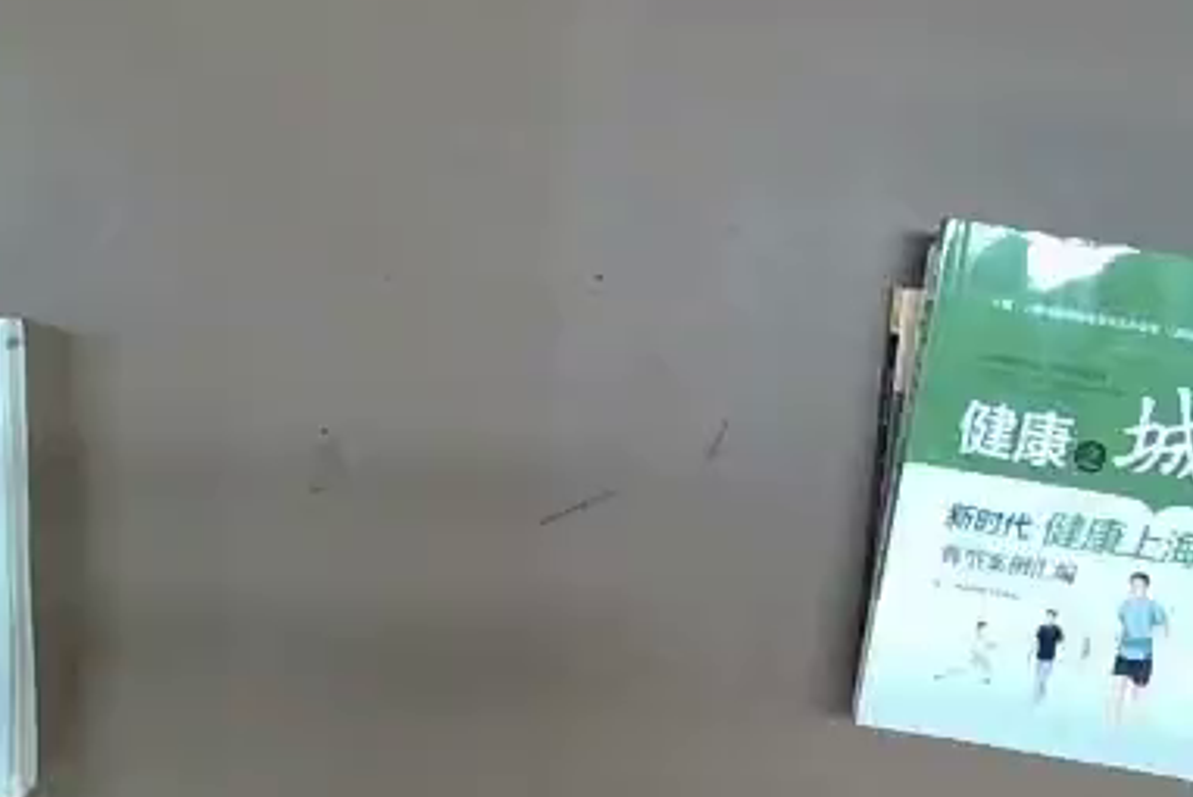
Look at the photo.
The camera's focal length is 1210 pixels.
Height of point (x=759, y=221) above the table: 0 millimeters
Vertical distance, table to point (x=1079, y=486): 41 millimeters
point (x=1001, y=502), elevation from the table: 40 millimeters
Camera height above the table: 595 millimeters
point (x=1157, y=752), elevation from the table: 40 millimeters
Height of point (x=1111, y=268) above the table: 40 millimeters
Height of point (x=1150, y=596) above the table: 41 millimeters
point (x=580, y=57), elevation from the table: 0 millimeters
